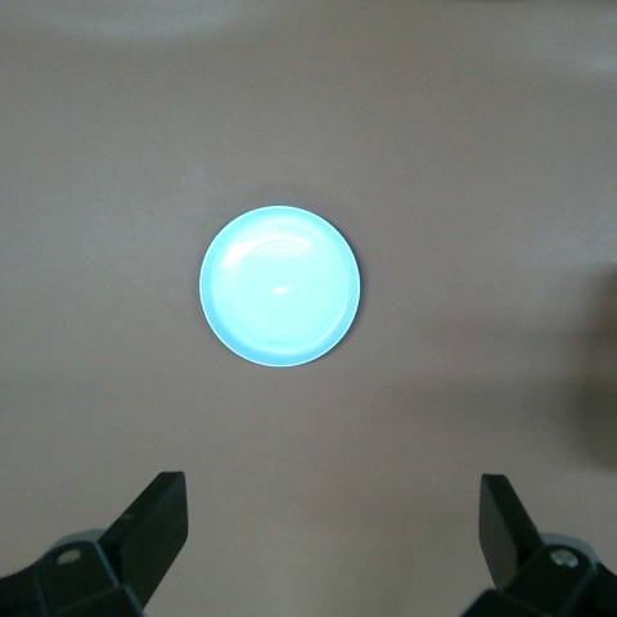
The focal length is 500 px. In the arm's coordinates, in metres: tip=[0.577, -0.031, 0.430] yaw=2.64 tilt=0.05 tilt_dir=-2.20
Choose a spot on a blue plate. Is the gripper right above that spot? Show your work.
Blue plate: at (278, 273)
Spot straight below the gripper: (354, 351)
Error right in the image ≈ -0.087 m
Error up in the image ≈ 0.096 m
Image right, in the arm's axes = (cos(yaw), sin(yaw)) = (cos(2.64), sin(2.64)) = (-0.877, 0.481)
Image up, in the arm's axes = (-sin(yaw), cos(yaw)) = (-0.481, -0.877)
Move = error right × image right + error up × image up = -0.087 × (-0.877, 0.481) + 0.096 × (-0.481, -0.877) = (0.030, -0.126) m
Goal = tip + move = (0.577, -0.031) + (0.030, -0.126) = (0.607, -0.157) m
Length of the move = √(0.030² + (-0.126)²) = 0.130 m
Lined up (within 0.02 m)? 0.130 ≥ 0.02, so no
